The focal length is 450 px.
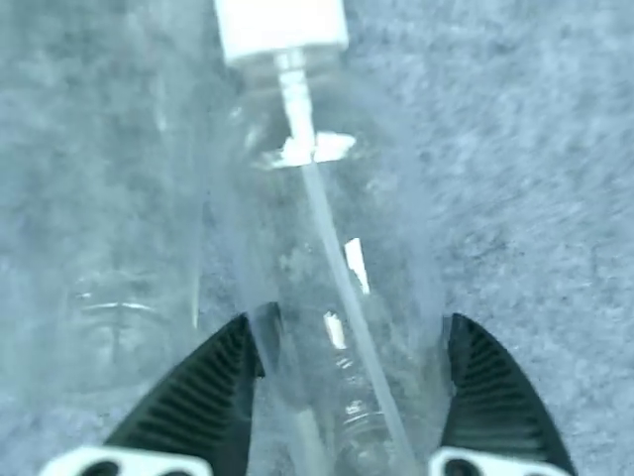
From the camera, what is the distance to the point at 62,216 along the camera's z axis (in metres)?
0.111

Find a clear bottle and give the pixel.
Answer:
(327, 248)

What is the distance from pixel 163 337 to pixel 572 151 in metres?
0.116

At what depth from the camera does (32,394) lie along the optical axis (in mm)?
127

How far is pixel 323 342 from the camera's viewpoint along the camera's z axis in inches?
4.69

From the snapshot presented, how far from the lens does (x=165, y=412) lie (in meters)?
0.085

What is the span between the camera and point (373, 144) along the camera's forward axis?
10.8 centimetres

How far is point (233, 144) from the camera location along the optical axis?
0.350ft

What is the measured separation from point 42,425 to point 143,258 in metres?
0.064

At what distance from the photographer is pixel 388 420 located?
5.00 inches

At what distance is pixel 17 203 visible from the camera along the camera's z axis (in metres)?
0.109

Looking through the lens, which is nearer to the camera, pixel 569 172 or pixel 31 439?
pixel 569 172

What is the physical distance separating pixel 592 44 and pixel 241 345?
107mm

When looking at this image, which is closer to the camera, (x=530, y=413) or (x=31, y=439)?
(x=530, y=413)

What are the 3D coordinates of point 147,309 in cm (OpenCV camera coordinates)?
(-4.8, 1.9, 12.0)

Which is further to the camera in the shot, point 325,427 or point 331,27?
point 325,427

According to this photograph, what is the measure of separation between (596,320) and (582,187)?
0.040m

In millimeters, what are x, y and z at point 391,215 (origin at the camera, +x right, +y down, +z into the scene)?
(16, -6, 114)
